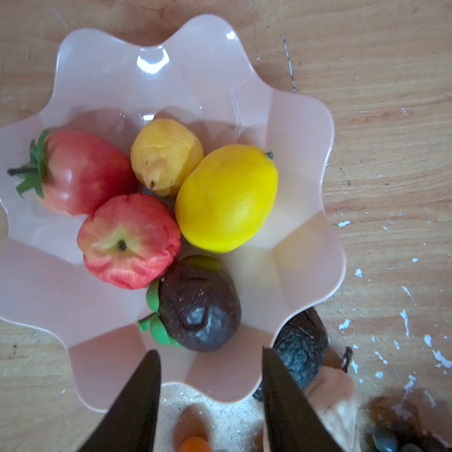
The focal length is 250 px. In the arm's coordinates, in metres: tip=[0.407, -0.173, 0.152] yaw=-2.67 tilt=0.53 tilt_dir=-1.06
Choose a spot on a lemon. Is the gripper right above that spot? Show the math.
Lemon: pixel (226, 196)
Where the gripper would land: (209, 312)
Offset right in the image: about 0.011 m
Offset up in the image: about 0.068 m
Image right, in the arm's axes = (cos(yaw), sin(yaw)) = (cos(-2.67), sin(-2.67)) = (-0.891, -0.454)
Image up, in the arm's axes = (-sin(yaw), cos(yaw)) = (0.454, -0.891)
Move = offset right * image right + offset up * image up = 0.011 * (-0.891, -0.454) + 0.068 * (0.454, -0.891) = (0.021, -0.066) m
Goal = tip + move = (0.407, -0.173) + (0.021, -0.066) = (0.428, -0.239) m
Distance to move = sqrt(0.021^2 + (-0.066)^2) = 0.069 m
Lined up (within 0.02 m)? 0.069 >= 0.02, so no
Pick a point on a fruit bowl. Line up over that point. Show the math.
Fruit bowl: pixel (191, 79)
Where the gripper would land: (209, 312)
Offset right in the image: about -0.014 m
Offset up in the image: about 0.156 m
Image right, in the arm's axes = (cos(yaw), sin(yaw)) = (cos(-2.67), sin(-2.67)) = (-0.891, -0.454)
Image up, in the arm's axes = (-sin(yaw), cos(yaw)) = (0.454, -0.891)
Move = offset right * image right + offset up * image up = -0.014 * (-0.891, -0.454) + 0.156 * (0.454, -0.891) = (0.083, -0.133) m
Goal = tip + move = (0.407, -0.173) + (0.083, -0.133) = (0.490, -0.306) m
Distance to move = sqrt(0.083^2 + (-0.133)^2) = 0.157 m
Lined up before the move (within 0.02 m)? 0.157 >= 0.02, so no
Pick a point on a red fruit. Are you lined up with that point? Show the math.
Red fruit: pixel (128, 237)
Where the gripper would land: (209, 312)
Offset right in the image: about -0.052 m
Offset up in the image: about 0.043 m
Image right, in the arm's axes = (cos(yaw), sin(yaw)) = (cos(-2.67), sin(-2.67)) = (-0.891, -0.454)
Image up, in the arm's axes = (-sin(yaw), cos(yaw)) = (0.454, -0.891)
Move = offset right * image right + offset up * image up = -0.052 * (-0.891, -0.454) + 0.043 * (0.454, -0.891) = (0.066, -0.015) m
Goal = tip + move = (0.407, -0.173) + (0.066, -0.015) = (0.473, -0.188) m
Distance to move = sqrt(0.066^2 + (-0.015)^2) = 0.068 m
Lined up (within 0.02 m)? 0.068 >= 0.02, so no
